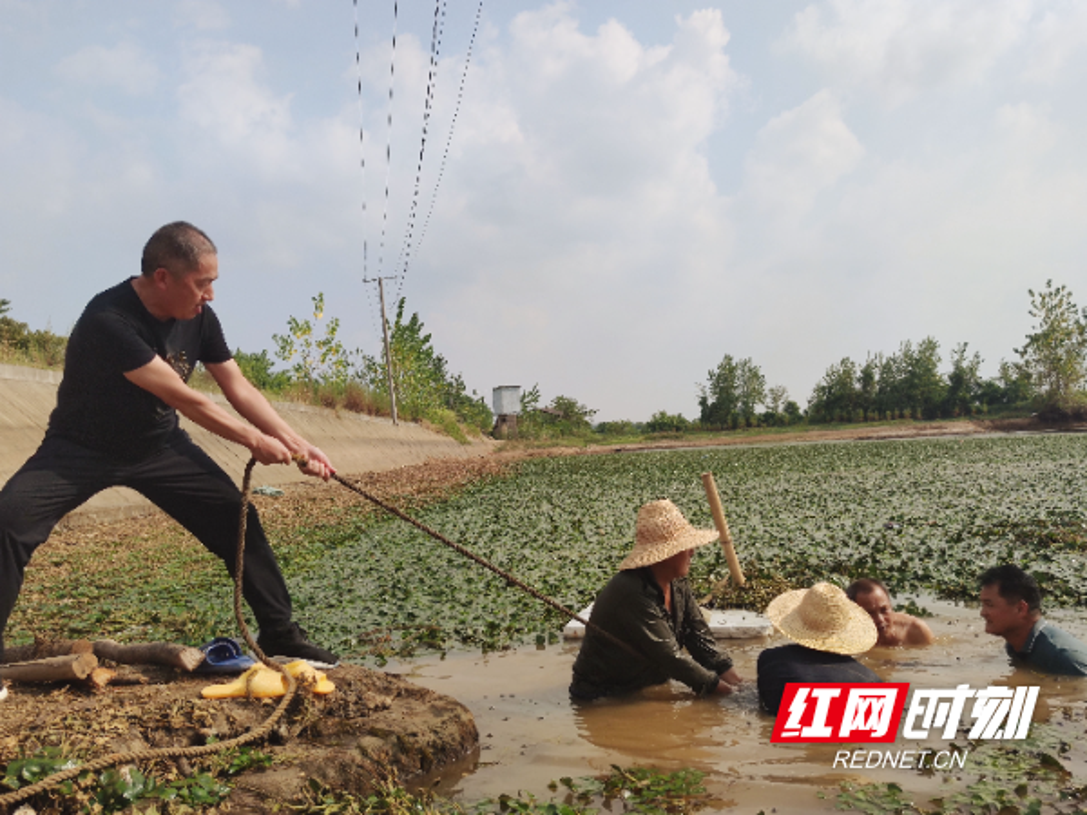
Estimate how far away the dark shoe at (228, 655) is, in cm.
463.3
